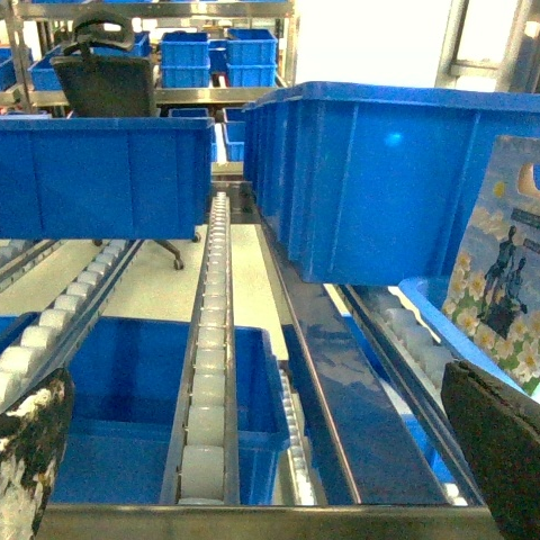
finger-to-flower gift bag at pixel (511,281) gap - 10.1 in
